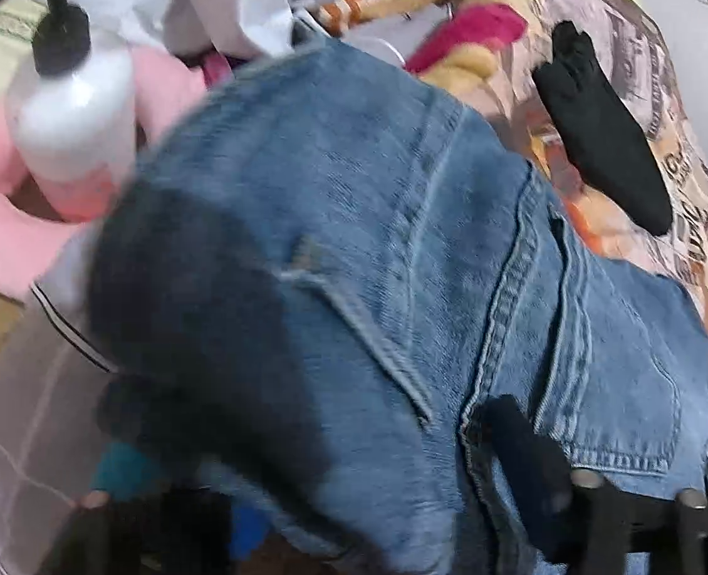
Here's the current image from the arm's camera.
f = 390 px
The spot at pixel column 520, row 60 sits 10 inches from the camera.
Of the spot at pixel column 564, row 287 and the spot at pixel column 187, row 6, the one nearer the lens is the spot at pixel column 564, row 287.
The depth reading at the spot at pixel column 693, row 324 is 9 inches.
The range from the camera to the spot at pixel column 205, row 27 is 8 inches.
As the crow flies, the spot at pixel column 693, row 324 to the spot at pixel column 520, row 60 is 10 inches.
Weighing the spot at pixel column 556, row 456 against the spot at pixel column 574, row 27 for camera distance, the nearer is the spot at pixel column 556, row 456.
